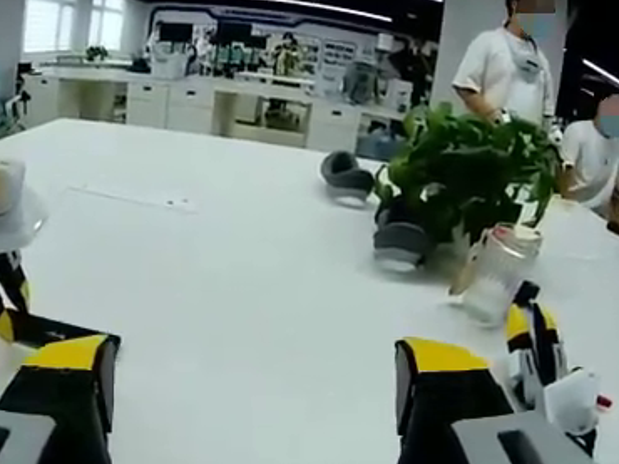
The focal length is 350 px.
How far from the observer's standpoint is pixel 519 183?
57.9 cm

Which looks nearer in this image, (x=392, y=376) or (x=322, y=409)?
(x=322, y=409)

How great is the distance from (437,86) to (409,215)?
289.3 cm

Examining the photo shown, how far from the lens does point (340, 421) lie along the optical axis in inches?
12.13

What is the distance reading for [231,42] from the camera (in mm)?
3973

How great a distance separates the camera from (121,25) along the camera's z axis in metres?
3.786

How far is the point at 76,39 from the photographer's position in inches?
138.58

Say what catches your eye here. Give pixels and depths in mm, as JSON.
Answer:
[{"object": "leafy green potted plant", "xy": [460, 175], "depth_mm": 552}]

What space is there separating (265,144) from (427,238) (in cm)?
75.3

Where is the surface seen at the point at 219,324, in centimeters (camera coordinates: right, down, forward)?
(-10.1, 11.0, 39.6)

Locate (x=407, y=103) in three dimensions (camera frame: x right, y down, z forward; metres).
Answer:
(0.949, -1.171, 3.083)

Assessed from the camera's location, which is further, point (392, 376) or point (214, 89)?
point (214, 89)

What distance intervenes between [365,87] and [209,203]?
110.05 inches

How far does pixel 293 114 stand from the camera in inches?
146.28

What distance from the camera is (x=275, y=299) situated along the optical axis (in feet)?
1.507

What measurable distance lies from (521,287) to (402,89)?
3.035m

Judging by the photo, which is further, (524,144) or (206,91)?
(206,91)

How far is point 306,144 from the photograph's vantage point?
8.970 ft
